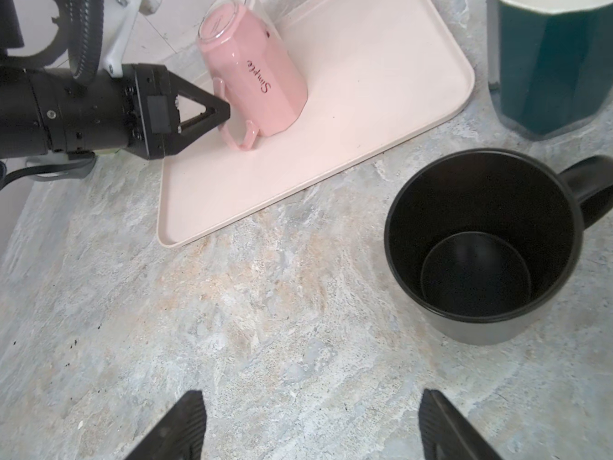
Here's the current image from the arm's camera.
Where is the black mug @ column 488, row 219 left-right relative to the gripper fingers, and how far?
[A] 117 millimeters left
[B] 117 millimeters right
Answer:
B
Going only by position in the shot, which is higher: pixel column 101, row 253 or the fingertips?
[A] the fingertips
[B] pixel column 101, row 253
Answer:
B
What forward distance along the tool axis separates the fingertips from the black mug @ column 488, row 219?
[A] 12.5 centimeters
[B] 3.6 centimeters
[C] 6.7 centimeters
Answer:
A
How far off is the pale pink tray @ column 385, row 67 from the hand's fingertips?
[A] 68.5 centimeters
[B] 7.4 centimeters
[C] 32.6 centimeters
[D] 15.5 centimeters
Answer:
C
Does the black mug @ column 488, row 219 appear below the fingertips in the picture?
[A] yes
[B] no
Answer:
B
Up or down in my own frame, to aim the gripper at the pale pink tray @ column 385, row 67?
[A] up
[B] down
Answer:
A
